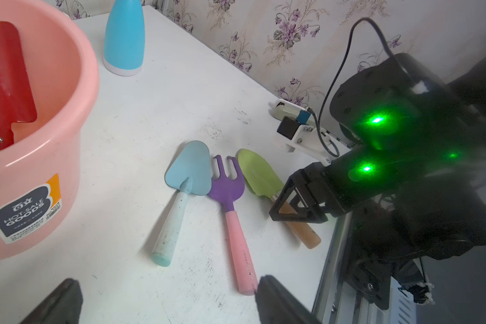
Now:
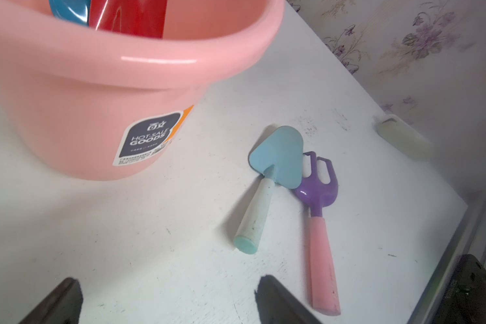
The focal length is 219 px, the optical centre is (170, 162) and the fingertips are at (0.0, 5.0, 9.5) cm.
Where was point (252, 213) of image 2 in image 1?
[164, 229]
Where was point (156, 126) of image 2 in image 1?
[23, 204]
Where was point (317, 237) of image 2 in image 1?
[232, 230]
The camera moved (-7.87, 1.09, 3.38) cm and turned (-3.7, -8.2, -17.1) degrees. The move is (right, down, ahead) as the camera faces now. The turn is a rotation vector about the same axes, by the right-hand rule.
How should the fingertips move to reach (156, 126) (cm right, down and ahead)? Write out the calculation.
In image 1: (23, 204)
Lens distortion: small
Corrected for the turn = (23, 204) rotated by (3.7, 8.2, 17.1) degrees = (62, 150)
Shift in x = 62 - 156 = -94 px
Pixels from centre = 62 - 170 = -108 px
Depth = (focal length × move right - pixels from centre × move ahead) / shift = (219 × (-7.87) - (-108) × 3.38) / (-94) = (-1723.53 - (-365.04)) / (-94) = -1358.49 / (-94) = 14.5 cm
Right of the camera ≈ -0.9 cm
Down from the camera ≈ -2.2 cm
From the fingertips = (right, down, depth) - fingertips = (-0.9, -2.2, 14.5) - (0.0, 5.0, 9.5) = (-0.9, -7.2, 5.0) cm
Between the fingers? no
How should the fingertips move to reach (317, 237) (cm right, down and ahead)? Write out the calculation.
In image 1: (232, 230)
Lens distortion: small
Corrected for the turn = (232, 230) rotated by (3.7, 8.2, 17.1) degrees = (244, 238)
Shift in x = 244 - 317 = -73 px
Pixels from centre = 244 - 170 = 74 px
Depth = (focal length × move right - pixels from centre × move ahead) / shift = (219 × (-7.87) - 74 × 3.38) / (-73) = (-1723.53 - 250.12) / (-73) = -1973.65 / (-73) = 27.0 cm
Right of the camera ≈ 18.1 cm
Down from the camera ≈ 8.7 cm
From the fingertips = (right, down, depth) - fingertips = (18.1, 8.7, 27.0) - (0.0, 5.0, 9.5) = (18.1, 3.7, 17.5) cm
Between the fingers? no
